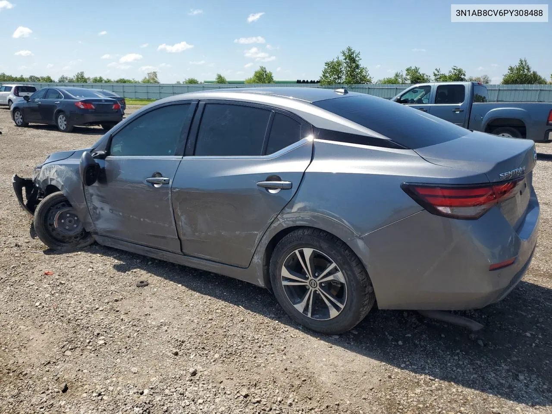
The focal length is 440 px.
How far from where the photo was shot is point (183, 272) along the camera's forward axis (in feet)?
13.7

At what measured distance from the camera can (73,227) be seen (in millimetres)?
4777

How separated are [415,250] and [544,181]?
22.2ft

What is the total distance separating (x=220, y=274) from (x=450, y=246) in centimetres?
206

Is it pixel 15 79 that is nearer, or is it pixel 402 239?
pixel 402 239

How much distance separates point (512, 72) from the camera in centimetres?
5025

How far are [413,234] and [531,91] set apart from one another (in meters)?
30.5

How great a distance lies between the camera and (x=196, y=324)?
10.7 feet

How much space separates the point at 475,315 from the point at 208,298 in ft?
6.92

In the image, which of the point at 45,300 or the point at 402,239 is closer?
the point at 402,239

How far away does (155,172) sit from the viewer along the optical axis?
147 inches

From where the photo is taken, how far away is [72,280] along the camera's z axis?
4.01 metres

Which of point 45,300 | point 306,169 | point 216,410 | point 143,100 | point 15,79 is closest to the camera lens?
point 216,410

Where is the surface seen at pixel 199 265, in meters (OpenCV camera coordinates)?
(-0.64, 0.49, 3.67)

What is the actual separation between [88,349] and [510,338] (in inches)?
114

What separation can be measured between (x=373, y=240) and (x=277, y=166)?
0.87 m

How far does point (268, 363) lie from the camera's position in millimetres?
2811

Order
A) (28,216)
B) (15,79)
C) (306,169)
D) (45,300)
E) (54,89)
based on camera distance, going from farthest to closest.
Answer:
1. (15,79)
2. (54,89)
3. (28,216)
4. (45,300)
5. (306,169)

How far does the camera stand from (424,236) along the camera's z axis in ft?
8.29

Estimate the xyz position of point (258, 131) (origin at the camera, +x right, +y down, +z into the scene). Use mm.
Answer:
(-136, -571, 3303)

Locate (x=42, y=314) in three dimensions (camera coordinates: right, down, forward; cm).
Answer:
(-184, 85, 344)

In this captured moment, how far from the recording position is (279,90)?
3.62 meters

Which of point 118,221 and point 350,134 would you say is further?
point 118,221
